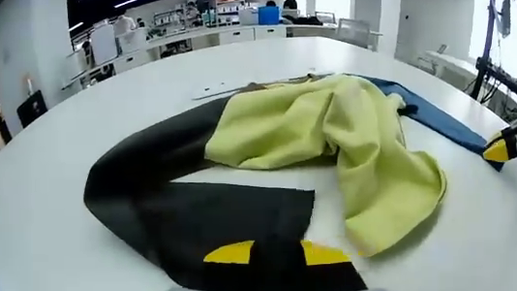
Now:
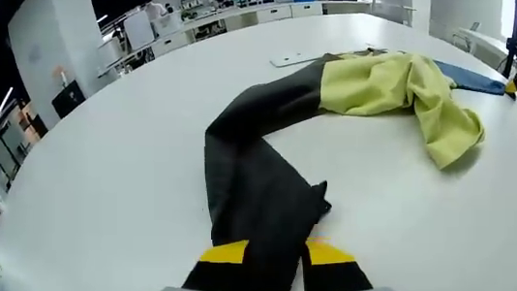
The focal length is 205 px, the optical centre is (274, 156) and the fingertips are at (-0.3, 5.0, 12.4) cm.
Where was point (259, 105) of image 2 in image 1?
[140, 152]
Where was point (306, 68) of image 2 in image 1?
[207, 104]
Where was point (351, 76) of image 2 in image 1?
[262, 112]
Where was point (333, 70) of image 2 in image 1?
[238, 106]
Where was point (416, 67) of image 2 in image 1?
[341, 100]
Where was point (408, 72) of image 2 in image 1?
[326, 108]
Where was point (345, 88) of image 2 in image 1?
[244, 131]
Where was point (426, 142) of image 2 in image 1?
[346, 217]
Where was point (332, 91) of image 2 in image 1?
[224, 137]
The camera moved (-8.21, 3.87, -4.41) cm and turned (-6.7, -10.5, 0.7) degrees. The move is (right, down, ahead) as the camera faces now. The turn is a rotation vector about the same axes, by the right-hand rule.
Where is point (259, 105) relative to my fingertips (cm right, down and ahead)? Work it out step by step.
Match in image 1: (140, 152)
Lens distortion: too large to triangulate
Depth ≈ 20.9 cm
Right of the camera ≈ -1.5 cm
Down from the camera ≈ -5.4 cm
Offset = (right, down, depth) - fingertips = (-1.5, -5.4, 20.9) - (-0.3, 5.0, 12.4) = (-1.2, -10.4, 8.5) cm
Between the fingers? no
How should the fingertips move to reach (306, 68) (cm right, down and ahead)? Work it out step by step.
Match in image 1: (207, 104)
Lens distortion: too large to triangulate
Depth ≈ 27.4 cm
Right of the camera ≈ 4.6 cm
Down from the camera ≈ -12.7 cm
Offset = (right, down, depth) - fingertips = (4.6, -12.7, 27.4) - (-0.3, 5.0, 12.4) = (4.9, -17.7, 15.0) cm
Between the fingers? no
